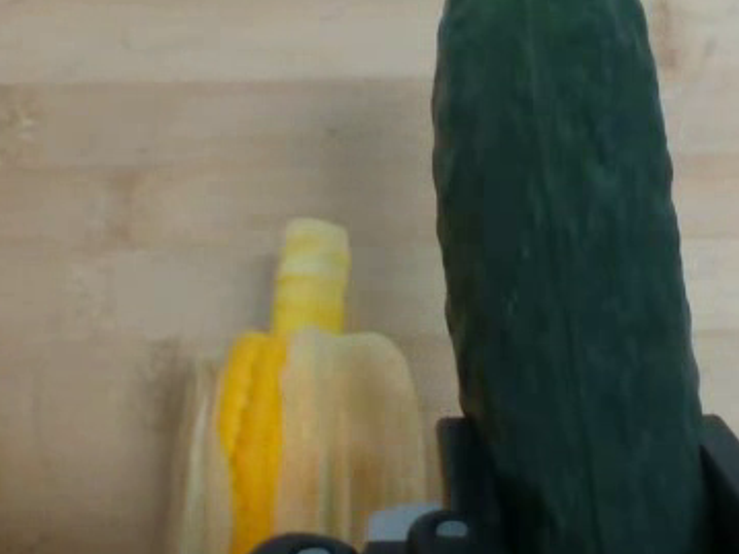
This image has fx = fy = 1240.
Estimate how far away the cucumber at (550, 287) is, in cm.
17.3
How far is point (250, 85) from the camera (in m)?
0.33
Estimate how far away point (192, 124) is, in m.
0.33
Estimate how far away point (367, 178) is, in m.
0.32
